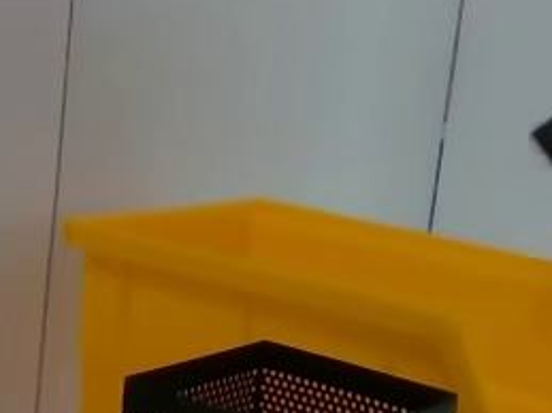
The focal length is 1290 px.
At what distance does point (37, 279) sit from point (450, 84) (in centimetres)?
41.9

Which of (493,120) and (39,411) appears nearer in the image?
(39,411)

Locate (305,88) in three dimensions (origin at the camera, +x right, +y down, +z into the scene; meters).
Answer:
(0.017, -0.069, 0.759)

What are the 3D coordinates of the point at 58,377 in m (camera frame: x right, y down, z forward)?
(-0.104, 0.082, 0.616)

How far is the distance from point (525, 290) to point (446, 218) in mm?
378

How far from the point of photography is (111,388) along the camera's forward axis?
52.7cm

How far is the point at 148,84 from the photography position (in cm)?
63.3

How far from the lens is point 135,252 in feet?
1.651

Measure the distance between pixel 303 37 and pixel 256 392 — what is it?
368 millimetres

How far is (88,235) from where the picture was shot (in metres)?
0.516

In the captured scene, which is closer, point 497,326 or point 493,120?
point 497,326

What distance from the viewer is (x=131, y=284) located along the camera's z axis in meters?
0.511

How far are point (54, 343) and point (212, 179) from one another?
13.6cm

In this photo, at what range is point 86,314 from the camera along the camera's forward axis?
0.529 meters

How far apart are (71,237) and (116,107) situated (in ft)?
0.358

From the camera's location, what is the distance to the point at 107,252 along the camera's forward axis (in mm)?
512

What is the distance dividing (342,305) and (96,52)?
0.684ft

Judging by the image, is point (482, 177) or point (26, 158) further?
point (482, 177)

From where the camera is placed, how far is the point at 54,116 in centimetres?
57.9

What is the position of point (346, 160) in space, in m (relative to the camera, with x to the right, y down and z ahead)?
(0.044, -0.029, 0.814)

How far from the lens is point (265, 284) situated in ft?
1.543
